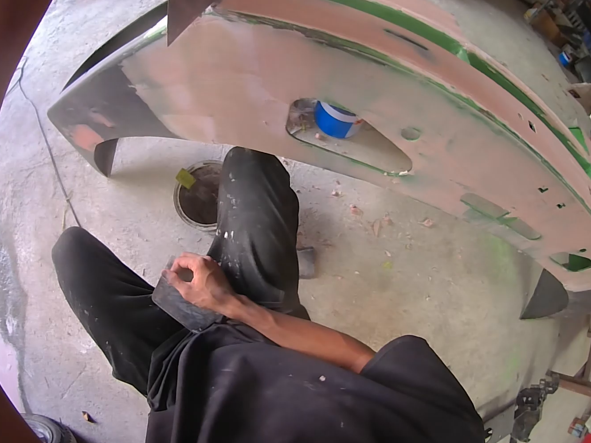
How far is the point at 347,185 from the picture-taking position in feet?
2.774

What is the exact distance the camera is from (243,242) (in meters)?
0.469

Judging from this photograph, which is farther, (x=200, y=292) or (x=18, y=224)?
(x=18, y=224)

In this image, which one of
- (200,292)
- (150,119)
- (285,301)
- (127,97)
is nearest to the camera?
(127,97)

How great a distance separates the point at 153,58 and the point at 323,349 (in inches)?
18.39

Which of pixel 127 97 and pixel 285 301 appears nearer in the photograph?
pixel 127 97

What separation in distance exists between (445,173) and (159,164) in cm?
82.9

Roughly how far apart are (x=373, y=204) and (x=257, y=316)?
0.567m

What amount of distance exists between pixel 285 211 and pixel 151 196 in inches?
20.73

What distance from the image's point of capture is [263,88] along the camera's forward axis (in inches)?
9.04

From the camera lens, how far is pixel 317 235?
82.1 cm

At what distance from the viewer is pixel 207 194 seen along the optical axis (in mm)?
664

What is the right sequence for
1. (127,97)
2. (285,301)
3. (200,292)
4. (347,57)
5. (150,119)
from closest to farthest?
(347,57), (127,97), (150,119), (200,292), (285,301)

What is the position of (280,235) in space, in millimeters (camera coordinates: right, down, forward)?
(-26, 25, 483)

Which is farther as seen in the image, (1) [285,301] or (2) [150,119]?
(1) [285,301]

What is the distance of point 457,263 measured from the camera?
34.38 inches

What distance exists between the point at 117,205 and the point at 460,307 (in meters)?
1.267

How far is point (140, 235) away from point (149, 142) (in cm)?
32.1

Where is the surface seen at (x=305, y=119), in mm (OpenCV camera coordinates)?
(37, -339, 864)

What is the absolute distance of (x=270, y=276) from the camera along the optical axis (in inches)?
18.11

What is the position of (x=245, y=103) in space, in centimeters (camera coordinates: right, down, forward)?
(-4.9, -12.0, 25.6)

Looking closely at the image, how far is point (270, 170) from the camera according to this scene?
1.726ft

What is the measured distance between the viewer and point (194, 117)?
0.296 meters
